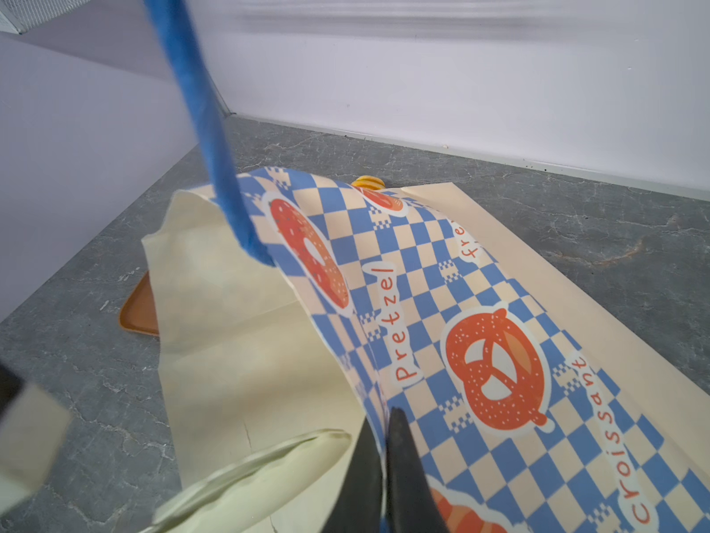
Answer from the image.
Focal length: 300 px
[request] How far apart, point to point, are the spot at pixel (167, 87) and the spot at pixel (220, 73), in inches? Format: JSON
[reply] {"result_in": 4.7}
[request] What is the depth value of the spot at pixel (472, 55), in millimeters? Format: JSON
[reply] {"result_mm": 429}
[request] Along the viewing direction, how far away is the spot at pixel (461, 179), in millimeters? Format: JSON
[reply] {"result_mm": 492}
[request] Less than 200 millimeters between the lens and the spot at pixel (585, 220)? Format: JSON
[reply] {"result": false}
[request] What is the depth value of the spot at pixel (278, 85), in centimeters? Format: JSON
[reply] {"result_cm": 66.7}
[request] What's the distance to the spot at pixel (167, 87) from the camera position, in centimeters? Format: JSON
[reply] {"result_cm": 72.4}
